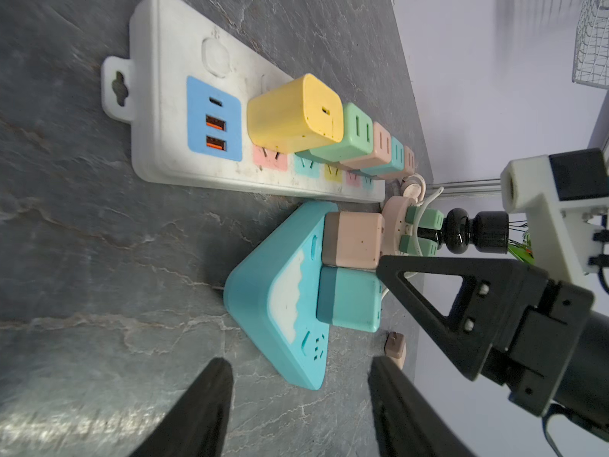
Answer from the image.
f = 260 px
<question>How far away does the pink plug @ (353, 239) sit from the point where this was shot?</question>
<answer>7.7 inches</answer>
<question>The teal plug @ (349, 298): more than 20 inches from the lens or not?</question>
<answer>no</answer>
<question>Which one is deeper in the image, the surface at (405, 106) or the surface at (38, 171)?</question>
<answer>the surface at (405, 106)</answer>
